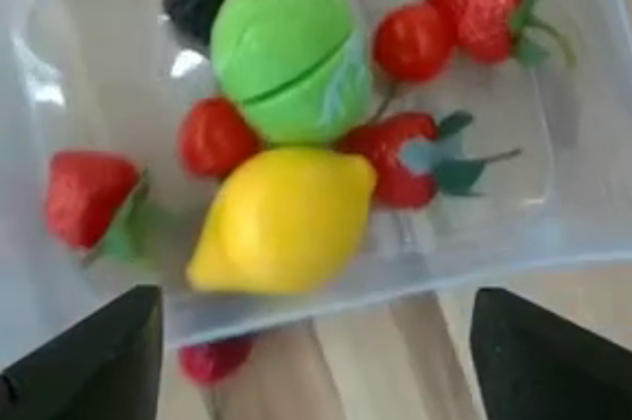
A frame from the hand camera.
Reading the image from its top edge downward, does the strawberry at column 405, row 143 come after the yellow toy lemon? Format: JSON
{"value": "no"}
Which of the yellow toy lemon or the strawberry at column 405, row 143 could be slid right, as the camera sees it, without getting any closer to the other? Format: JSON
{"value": "the strawberry"}
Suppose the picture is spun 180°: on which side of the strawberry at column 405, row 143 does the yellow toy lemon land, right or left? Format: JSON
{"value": "right"}
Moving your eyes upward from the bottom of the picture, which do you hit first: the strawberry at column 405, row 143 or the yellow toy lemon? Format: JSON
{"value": "the yellow toy lemon"}
